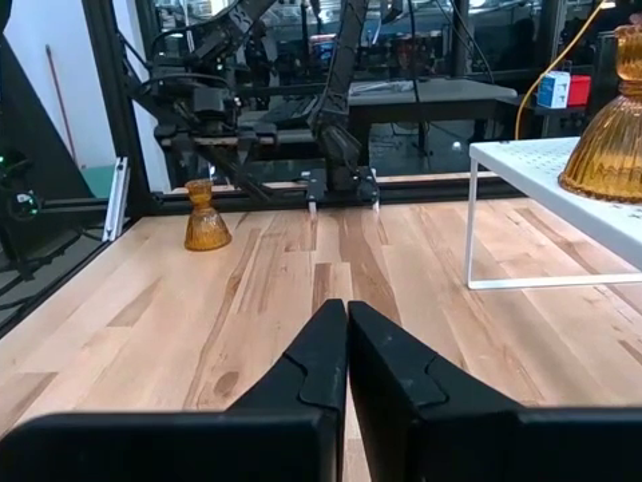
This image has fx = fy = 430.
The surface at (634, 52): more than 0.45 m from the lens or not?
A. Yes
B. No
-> B
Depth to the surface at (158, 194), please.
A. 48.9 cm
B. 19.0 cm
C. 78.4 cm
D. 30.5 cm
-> C
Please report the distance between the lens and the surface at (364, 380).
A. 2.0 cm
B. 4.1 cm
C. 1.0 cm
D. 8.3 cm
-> D
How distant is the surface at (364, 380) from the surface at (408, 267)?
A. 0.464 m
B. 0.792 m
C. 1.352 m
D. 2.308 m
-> A
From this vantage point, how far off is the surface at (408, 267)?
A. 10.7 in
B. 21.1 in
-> B
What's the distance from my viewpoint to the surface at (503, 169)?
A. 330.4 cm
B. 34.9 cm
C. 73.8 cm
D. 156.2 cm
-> B
